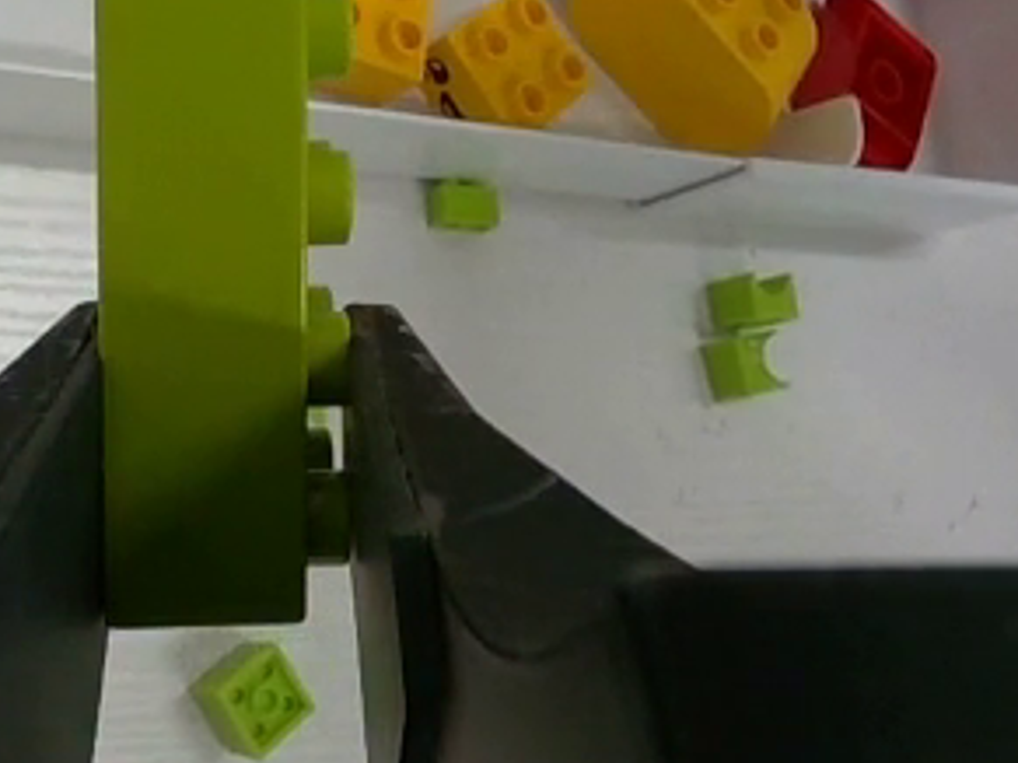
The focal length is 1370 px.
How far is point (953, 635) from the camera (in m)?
0.033
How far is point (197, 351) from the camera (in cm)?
12.6
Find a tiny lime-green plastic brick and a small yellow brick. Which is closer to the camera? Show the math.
Tiny lime-green plastic brick: pixel (250, 698), depth: about 26.7 cm
Small yellow brick: pixel (505, 68), depth: about 32.8 cm
Comparison: 26.7 < 32.8
Closer to the camera: tiny lime-green plastic brick
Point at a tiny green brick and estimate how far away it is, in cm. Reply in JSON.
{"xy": [467, 208], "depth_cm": 33.0}
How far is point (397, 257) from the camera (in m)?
0.326
